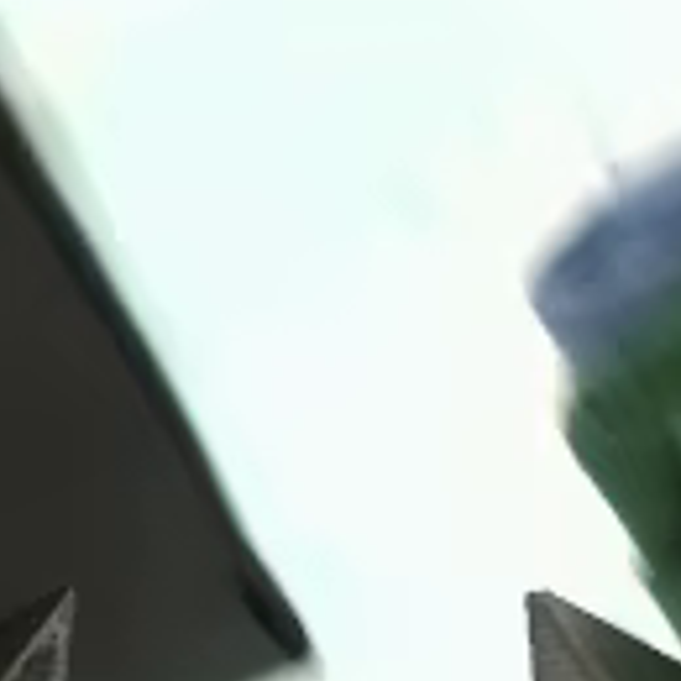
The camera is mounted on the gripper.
1. Depth to the surface at [358, 584], please.
A. 17 cm
B. 6 cm
C. 28 cm
D. 10 cm
C.
2. farther from camera: the surface at [589, 2] or the surface at [259, 416]?
A. the surface at [259, 416]
B. the surface at [589, 2]
A.
3. Distance from the surface at [589, 2] to the surface at [358, 584]?
A. 7 cm
B. 4 cm
C. 14 cm
C.
4. Along the optical axis, what's the offset from the surface at [358, 170] to the surface at [123, 568]?
A. 15 cm
B. 7 cm
C. 10 cm
D. 5 cm
D.
5. Need depth of the surface at [395, 599] from the camera.
A. 8 cm
B. 15 cm
C. 53 cm
D. 28 cm
D.
6. Please report the distance between the lens and the surface at [165, 432].
A. 59 cm
B. 28 cm
B.
